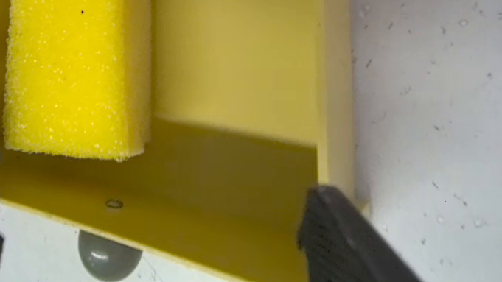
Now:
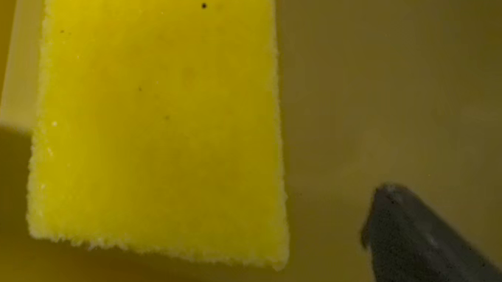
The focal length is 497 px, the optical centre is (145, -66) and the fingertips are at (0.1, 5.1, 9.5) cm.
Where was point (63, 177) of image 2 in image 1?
[17, 114]
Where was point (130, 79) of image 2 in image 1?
[47, 57]
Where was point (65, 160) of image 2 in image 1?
[18, 105]
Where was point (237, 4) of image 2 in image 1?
[98, 9]
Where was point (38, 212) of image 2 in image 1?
[7, 135]
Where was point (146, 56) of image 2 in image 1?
[54, 43]
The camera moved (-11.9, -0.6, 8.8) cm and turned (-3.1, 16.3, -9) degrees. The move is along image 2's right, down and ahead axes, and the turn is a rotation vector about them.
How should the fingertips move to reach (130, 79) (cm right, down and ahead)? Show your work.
Match in image 1: (47, 57)
Lens distortion: small
Corrected for the turn = (47, 57) rotated by (3.1, -16.3, 9) degrees = (-129, 10)
Disparity in x = -129 - 130 = -259 px
Pixels from centre = -129 - 145 = -274 px
Depth = (focal length * move right - pixels from centre * move ahead) / disparity = (497 * (-11.9) - (-274) * 8.8) / (-259) = (-5914.3 - (-2411.2)) / (-259) = -3503.1 / (-259) = 13.5 cm
Right of the camera ~ -0.4 cm
Down from the camera ~ 3.7 cm
From the fingertips = (right, down, depth) - fingertips = (-0.4, 3.7, 13.5) - (0.1, 5.1, 9.5) = (-0.5, -1.4, 4.0) cm
Between the fingers? no
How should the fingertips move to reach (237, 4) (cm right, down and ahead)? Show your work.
Match in image 1: (98, 9)
Lens distortion: small
Corrected for the turn = (98, 9) rotated by (3.1, -16.3, 9) degrees = (-62, -34)
Disparity in x = -62 - 237 = -299 px
Pixels from centre = -62 - 145 = -207 px
Depth = (focal length * move right - pixels from centre * move ahead) / disparity = (497 * (-11.9) - (-207) * 8.8) / (-299) = (-5914.3 - (-1821.6)) / (-299) = -4092.7 / (-299) = 13.7 cm
Right of the camera = (x - centre x) * depth / focal length = (237 - 145) * 13.7 / 497 = 2.5 cm
Down from the camera = (y - centre y) * depth / focal length = (4 - (-66)) * 13.7 / 497 = 1.9 cm
From the fingertips = (right, down, depth) - fingertips = (2.5, 1.9, 13.7) - (0.1, 5.1, 9.5) = (2.4, -3.2, 4.2) cm
Between the fingers? no
